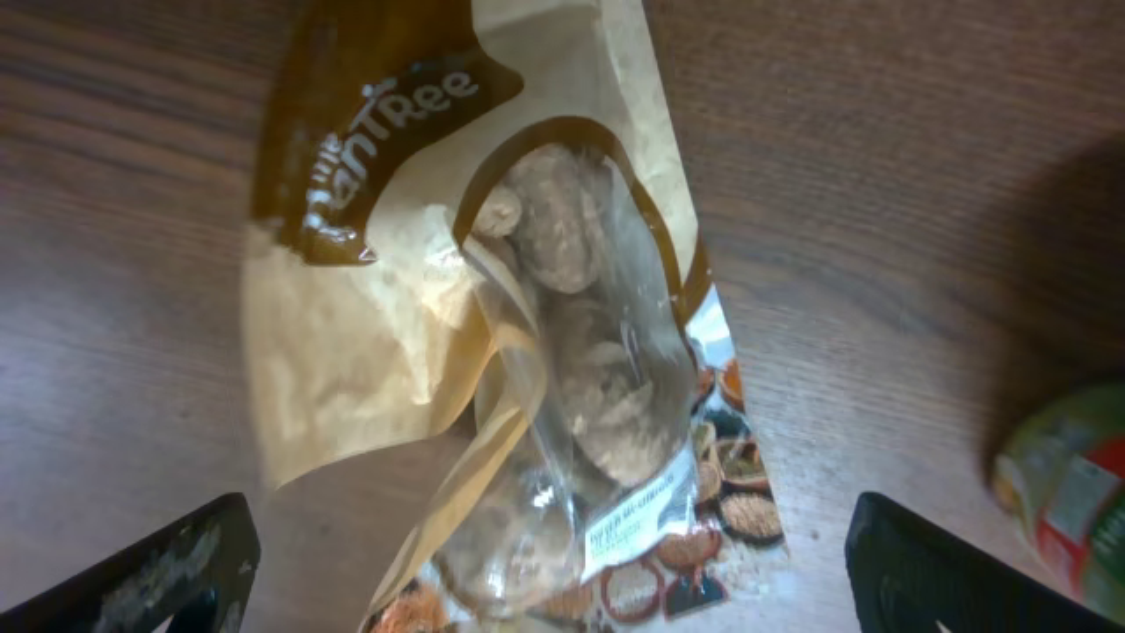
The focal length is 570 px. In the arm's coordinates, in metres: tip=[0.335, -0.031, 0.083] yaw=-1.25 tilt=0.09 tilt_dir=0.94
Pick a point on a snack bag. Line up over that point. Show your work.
Snack bag: pixel (547, 334)
Going straight down, the gripper lands at: (567, 401)
Offset right in the picture ≈ -0.005 m
Offset up in the picture ≈ 0.014 m
Picture right, in the arm's axes = (cos(yaw), sin(yaw)) = (cos(-1.25), sin(-1.25)) = (0.315, -0.949)
Picture up, in the arm's axes = (-sin(yaw), cos(yaw)) = (0.949, 0.315)
Move = offset right * picture right + offset up * picture up = -0.005 * (0.315, -0.949) + 0.014 * (0.949, 0.315) = (0.012, 0.009) m
Goal = tip + move = (0.335, -0.031) + (0.012, 0.009) = (0.347, -0.022) m
Distance to move = sqrt(0.012^2 + 0.009^2) = 0.015 m
Lined up already (within 0.02 m)? 0.015 < 0.02, so yes
